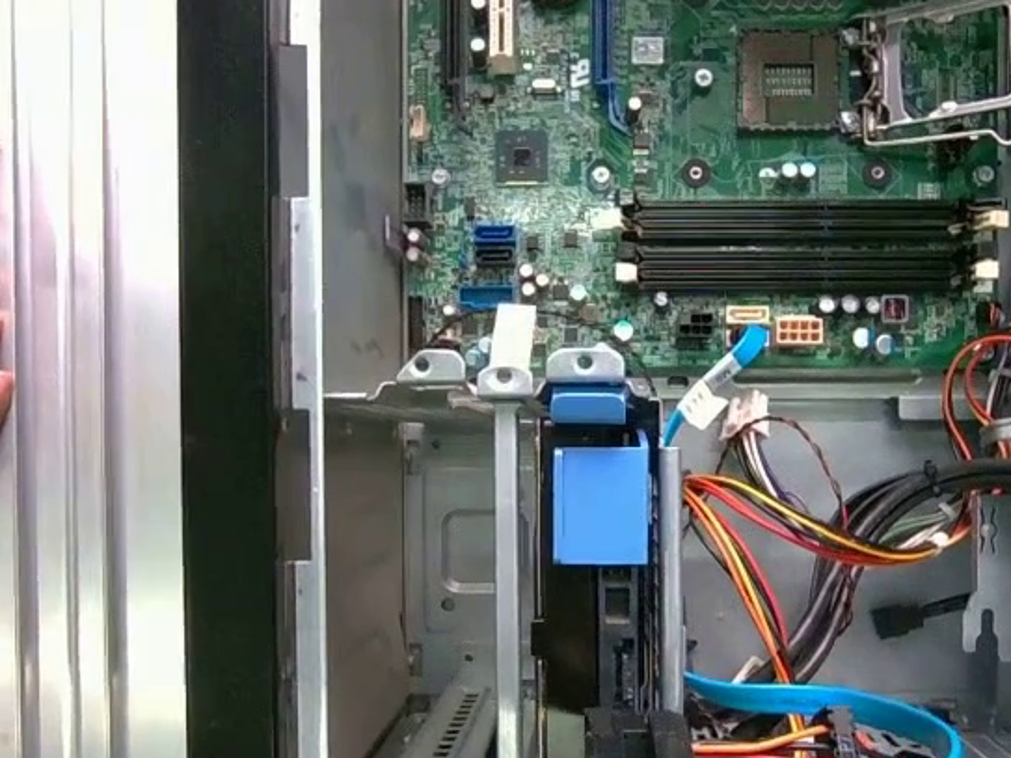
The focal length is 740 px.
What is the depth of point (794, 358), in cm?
30.3
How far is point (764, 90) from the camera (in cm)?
30.0
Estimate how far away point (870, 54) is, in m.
0.296
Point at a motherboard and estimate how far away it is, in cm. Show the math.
Pixel: (647, 168)
Opposite edges: (403, 187), (997, 187)
Span in the image = 997 − 403 = 594 px
Actual span ≈ 24.2 cm
Distance from the camera = focal length × actual span / span in the image = 740 × 24.2 / 594 = 30.1 cm
